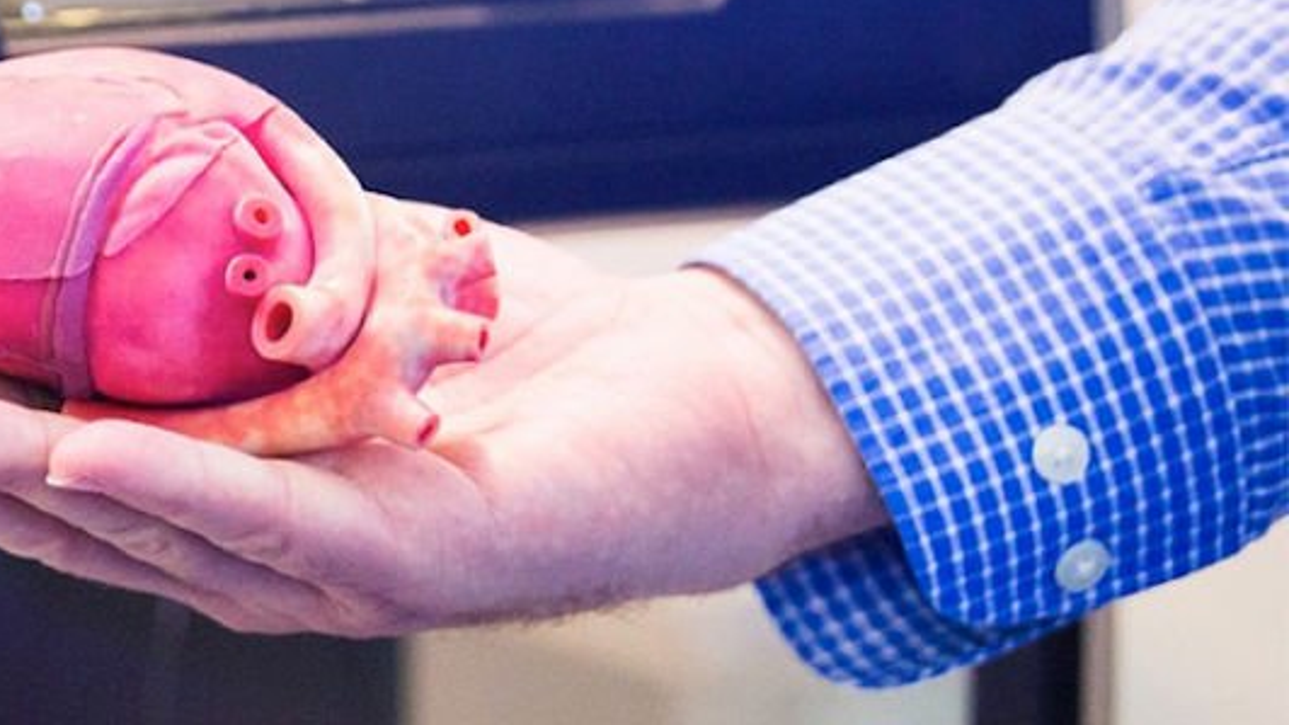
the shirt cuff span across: 4.2 inches.
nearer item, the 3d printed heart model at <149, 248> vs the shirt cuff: The 3d printed heart model.
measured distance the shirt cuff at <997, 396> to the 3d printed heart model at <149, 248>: 8.3 inches.
